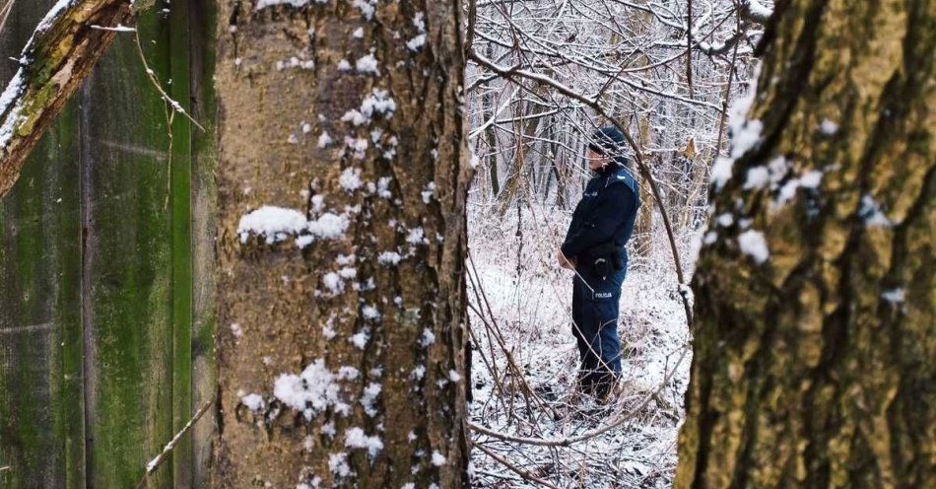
> How far off is the thin twig near (629, 141) from whoever took this picture? Give it in metres. Roughly is fine.
about 3.5 meters
